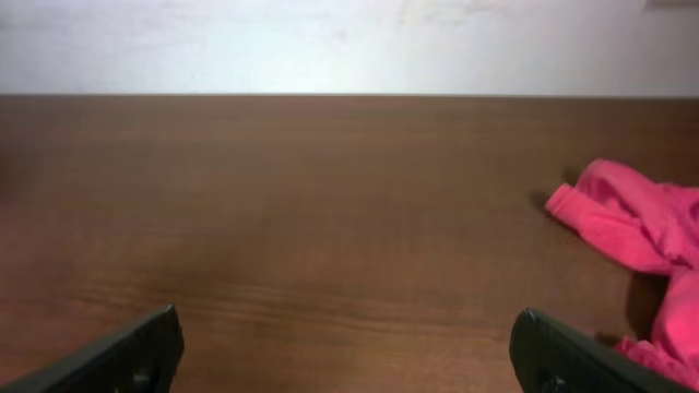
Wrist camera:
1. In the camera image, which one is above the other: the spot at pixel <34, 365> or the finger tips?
the finger tips
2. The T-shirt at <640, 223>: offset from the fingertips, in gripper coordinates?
28.4 cm to the right, 9.5 cm down, 22.9 cm forward
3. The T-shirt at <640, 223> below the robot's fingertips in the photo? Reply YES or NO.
NO
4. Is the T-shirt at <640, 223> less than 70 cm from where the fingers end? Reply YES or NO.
YES
